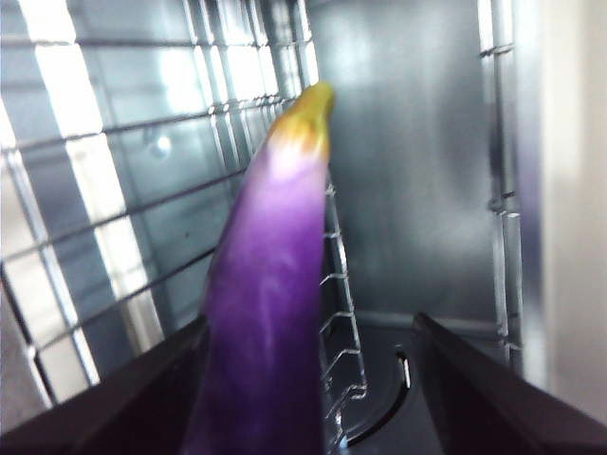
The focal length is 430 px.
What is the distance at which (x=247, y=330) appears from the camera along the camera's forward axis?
0.12 m

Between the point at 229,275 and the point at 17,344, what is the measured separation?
0.10 metres

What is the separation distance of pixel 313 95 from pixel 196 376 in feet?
0.34

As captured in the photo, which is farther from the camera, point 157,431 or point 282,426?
point 282,426

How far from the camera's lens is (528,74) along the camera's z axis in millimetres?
157

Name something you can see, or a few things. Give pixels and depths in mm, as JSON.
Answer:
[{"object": "eggplant", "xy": [266, 265], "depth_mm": 126}]

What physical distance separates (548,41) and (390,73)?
10.1 cm

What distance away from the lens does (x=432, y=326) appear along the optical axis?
110 millimetres

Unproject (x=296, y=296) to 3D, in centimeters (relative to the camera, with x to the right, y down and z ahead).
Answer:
(-0.4, 2.1, 12.6)

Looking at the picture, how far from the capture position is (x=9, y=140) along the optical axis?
0.16 m

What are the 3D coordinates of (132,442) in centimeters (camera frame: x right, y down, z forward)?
(-3.3, 4.0, 8.0)

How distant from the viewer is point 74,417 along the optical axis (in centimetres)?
7.3

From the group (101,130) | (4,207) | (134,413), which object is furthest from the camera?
(101,130)

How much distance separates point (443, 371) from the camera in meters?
0.10

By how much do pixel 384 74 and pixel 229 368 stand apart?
0.687ft

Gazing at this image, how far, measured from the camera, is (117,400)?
7.8 cm

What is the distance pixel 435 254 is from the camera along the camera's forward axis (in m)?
0.29

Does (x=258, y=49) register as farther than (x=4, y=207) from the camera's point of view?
Yes
